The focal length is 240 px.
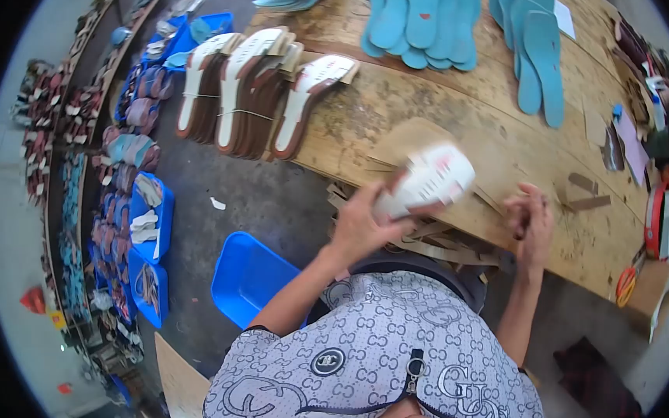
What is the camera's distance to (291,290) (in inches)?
13.96

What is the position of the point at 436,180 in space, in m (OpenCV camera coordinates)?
(0.137, -0.038, 0.299)

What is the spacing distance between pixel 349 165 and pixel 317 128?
9.7 centimetres

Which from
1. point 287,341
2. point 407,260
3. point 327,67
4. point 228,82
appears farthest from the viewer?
point 407,260

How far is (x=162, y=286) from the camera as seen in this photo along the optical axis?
60.25 inches

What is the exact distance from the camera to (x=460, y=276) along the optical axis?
424mm

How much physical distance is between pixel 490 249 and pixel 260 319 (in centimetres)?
47.9

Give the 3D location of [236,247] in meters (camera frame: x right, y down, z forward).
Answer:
(-0.546, 0.216, 1.236)

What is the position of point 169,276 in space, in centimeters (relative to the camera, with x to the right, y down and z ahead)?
(-138.7, 56.9, 159.8)

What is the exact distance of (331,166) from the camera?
41.9cm

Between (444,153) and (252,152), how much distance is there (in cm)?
34.4

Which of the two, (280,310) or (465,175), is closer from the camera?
(465,175)

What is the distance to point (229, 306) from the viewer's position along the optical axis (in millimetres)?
1240

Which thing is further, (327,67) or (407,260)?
(407,260)

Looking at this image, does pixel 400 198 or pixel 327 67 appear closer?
pixel 400 198

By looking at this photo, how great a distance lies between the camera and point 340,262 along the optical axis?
13.62 inches

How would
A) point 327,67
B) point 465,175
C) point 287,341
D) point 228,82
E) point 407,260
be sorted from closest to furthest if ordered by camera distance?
point 287,341 → point 465,175 → point 228,82 → point 327,67 → point 407,260

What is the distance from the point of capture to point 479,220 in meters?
0.36

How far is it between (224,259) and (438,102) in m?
1.24

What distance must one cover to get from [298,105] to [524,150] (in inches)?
16.64

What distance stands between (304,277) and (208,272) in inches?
57.45

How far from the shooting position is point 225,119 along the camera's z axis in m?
0.36

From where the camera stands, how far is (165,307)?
1575mm
